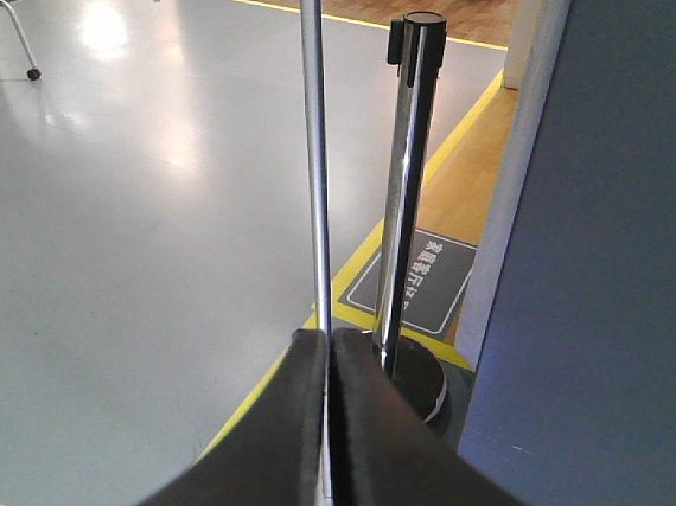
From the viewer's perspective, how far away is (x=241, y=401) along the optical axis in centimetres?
125.0

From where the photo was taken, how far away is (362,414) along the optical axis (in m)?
0.086

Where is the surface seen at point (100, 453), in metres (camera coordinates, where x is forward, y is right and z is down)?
(1.227, -0.486, 0.409)

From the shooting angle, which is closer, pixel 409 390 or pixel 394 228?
pixel 394 228

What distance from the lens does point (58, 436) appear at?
1258mm

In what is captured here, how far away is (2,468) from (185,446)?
0.359 metres

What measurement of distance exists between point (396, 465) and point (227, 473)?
20 millimetres

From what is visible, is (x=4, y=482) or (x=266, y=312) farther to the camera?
(x=266, y=312)

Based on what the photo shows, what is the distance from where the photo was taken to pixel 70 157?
217.7cm

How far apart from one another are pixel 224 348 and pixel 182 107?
1478 mm

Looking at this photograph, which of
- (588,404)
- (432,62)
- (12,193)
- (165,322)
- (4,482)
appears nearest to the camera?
(588,404)

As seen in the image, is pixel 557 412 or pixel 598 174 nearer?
pixel 598 174

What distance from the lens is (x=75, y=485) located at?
117.6 cm

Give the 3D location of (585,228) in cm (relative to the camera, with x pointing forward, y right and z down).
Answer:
(49.2, 20.4, -2.1)

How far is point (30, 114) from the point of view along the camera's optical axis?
2453 mm

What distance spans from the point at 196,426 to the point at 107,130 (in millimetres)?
1511

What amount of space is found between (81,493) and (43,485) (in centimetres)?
8.2

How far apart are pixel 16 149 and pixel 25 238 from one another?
0.617 meters

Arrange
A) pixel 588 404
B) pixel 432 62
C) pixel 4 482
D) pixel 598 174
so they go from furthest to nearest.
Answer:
pixel 4 482
pixel 432 62
pixel 588 404
pixel 598 174

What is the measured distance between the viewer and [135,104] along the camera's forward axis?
2.580m

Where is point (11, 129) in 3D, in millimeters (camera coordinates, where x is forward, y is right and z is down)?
(2332, -1306, -495)

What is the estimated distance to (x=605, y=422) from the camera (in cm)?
60.5

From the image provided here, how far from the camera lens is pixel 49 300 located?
5.141 ft
